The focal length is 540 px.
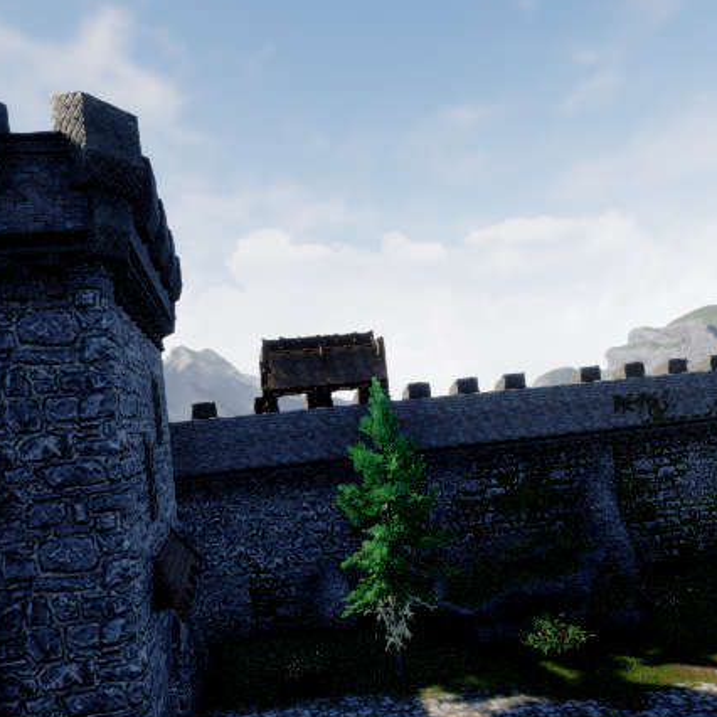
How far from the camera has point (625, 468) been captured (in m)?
30.3

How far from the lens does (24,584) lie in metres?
10.4

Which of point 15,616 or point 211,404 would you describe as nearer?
point 15,616

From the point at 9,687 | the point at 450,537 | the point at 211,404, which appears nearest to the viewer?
the point at 9,687

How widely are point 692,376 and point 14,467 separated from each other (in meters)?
32.7

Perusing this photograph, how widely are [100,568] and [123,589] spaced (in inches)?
28.0

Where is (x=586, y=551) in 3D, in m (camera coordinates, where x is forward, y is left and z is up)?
(24.58, -10.12, -8.80)

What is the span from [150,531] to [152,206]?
8577 mm

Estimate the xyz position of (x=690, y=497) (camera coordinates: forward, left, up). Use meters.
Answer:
(30.98, -18.04, -7.86)

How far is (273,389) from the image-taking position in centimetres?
2577

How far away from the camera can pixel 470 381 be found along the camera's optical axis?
32868mm

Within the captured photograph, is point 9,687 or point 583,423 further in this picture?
point 583,423

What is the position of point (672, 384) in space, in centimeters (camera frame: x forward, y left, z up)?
(3097, -1669, -167)

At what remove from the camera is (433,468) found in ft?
90.9

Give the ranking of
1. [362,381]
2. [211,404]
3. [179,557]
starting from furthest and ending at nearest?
[211,404] > [362,381] > [179,557]

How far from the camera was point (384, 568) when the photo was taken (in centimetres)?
1876

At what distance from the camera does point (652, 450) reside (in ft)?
101

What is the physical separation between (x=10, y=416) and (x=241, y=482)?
1536 cm

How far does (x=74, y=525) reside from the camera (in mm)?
10842

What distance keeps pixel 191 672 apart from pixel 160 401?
9987mm

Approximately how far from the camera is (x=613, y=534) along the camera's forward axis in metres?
28.1

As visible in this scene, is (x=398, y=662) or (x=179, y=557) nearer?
(x=179, y=557)

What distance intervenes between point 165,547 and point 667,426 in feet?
89.2
